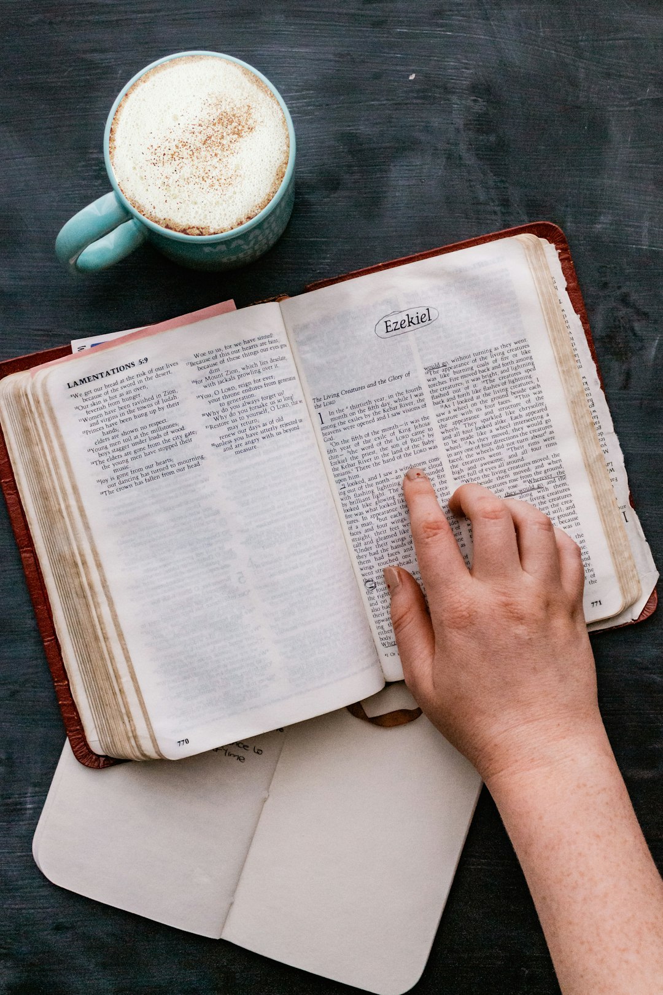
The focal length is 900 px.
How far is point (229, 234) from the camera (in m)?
0.406
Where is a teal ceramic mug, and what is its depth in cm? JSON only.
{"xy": [133, 228], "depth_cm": 41.7}
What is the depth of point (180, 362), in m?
0.468
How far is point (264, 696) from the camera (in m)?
0.472
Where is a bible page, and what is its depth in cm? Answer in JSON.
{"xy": [213, 527], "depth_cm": 47.2}
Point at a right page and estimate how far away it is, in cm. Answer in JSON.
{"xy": [442, 408], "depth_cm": 47.6}
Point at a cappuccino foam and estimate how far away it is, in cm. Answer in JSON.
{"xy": [199, 145], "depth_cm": 40.2}
